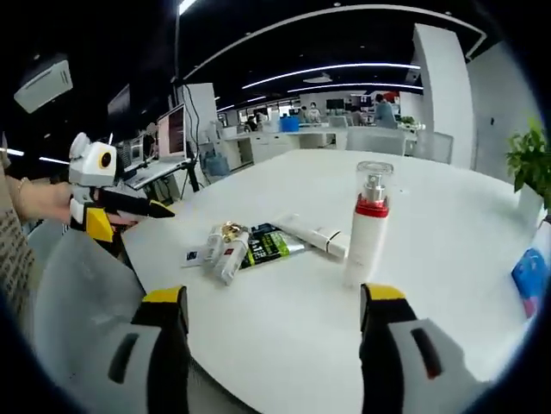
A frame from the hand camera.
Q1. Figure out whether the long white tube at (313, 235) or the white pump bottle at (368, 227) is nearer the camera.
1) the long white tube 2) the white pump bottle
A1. 2) the white pump bottle

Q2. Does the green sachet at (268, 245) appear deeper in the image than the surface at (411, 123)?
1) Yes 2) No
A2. 2) No

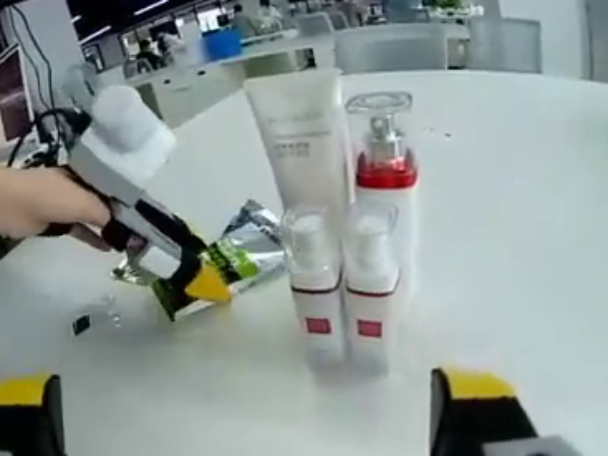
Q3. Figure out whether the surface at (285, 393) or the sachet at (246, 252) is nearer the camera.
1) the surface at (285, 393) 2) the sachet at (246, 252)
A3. 1) the surface at (285, 393)

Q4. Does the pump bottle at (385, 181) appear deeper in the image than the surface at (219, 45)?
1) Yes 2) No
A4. 2) No

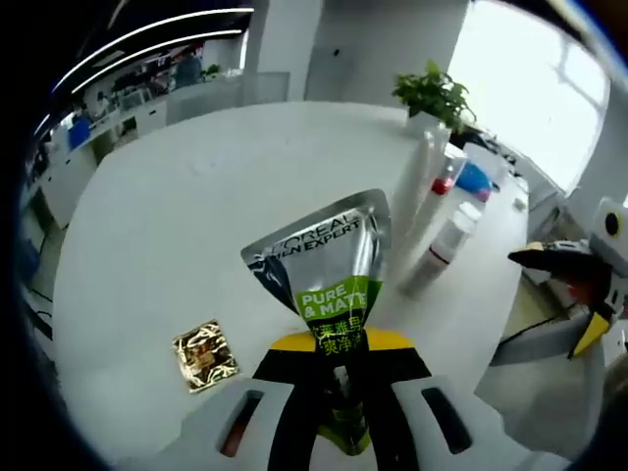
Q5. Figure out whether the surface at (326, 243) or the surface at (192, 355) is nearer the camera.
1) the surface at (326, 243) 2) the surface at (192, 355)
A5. 1) the surface at (326, 243)

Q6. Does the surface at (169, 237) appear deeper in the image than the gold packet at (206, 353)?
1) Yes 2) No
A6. 1) Yes

